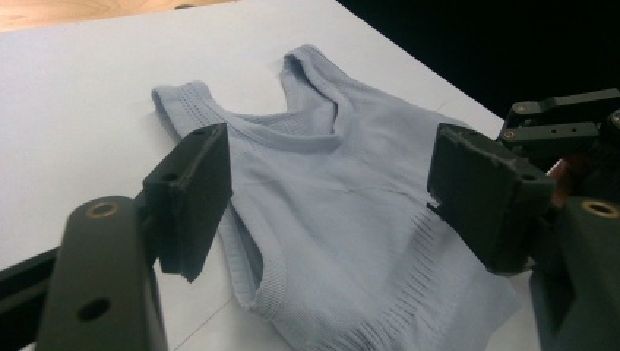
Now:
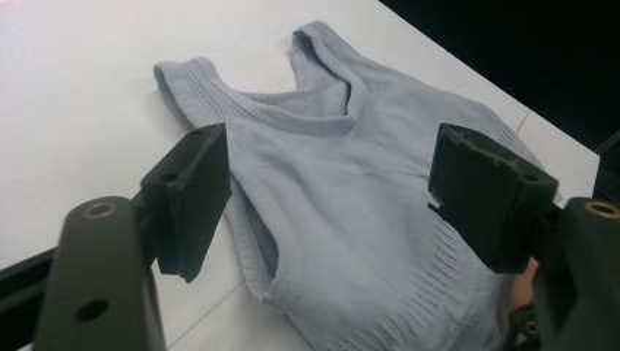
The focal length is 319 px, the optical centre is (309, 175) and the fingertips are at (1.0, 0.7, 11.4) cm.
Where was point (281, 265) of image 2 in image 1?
[265, 275]
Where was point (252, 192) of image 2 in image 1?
[241, 208]
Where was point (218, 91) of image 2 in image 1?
[212, 112]
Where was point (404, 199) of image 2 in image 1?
[385, 214]
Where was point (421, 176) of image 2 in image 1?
[401, 193]
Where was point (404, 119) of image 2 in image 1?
[387, 137]
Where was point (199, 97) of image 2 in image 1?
[193, 118]
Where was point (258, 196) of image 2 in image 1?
[247, 212]
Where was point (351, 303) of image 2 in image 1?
[332, 310]
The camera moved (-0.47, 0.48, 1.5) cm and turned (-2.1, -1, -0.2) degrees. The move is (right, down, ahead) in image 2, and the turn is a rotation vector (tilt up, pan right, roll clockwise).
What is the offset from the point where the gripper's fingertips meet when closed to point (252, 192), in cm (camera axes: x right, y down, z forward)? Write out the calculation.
Match in image 1: (241, 208)
Lens distortion: small
Without the rotation = (241, 208) rotated by (2.1, 1, 0.2) degrees = (247, 196)
Disparity in x = 247 - 252 = -5 px, too small to triangulate
Estimated depth ≈ 21.6 cm
Right of the camera = (x - centre x) * depth / focal length = (252 - 309) * 21.6 / 319 = -3.9 cm
Down from the camera = (y - centre y) * depth / focal length = (192 - 175) * 21.6 / 319 = 1.2 cm
Offset = (right, down, depth) - fingertips = (-3.9, 1.2, 21.6) - (1.0, 0.7, 11.4) = (-4.9, 0.5, 10.2) cm
Between the fingers? no
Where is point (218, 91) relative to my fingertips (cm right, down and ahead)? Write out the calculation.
Match in image 1: (212, 112)
Lens distortion: small
Without the rotation = (212, 112) rotated by (2.1, 1, 0.2) degrees = (218, 100)
Disparity in y = 100 - 91 = 9 px, too small to triangulate
Estimated depth ≈ 25.7 cm
Right of the camera = (x - centre x) * depth / focal length = (218 - 309) * 25.7 / 319 = -7.3 cm
Down from the camera = (y - centre y) * depth / focal length = (91 - 175) * 25.7 / 319 = -6.8 cm
Offset = (right, down, depth) - fingertips = (-7.3, -6.8, 25.7) - (1.0, 0.7, 11.4) = (-8.3, -7.5, 14.3) cm
Between the fingers? no
